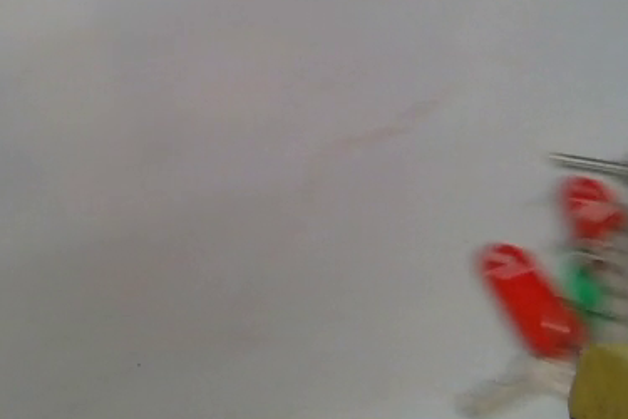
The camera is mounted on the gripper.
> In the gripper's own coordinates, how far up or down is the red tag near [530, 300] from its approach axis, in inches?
down 3.8
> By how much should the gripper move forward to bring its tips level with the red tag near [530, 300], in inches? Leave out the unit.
5.2
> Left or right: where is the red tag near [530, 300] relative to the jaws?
right
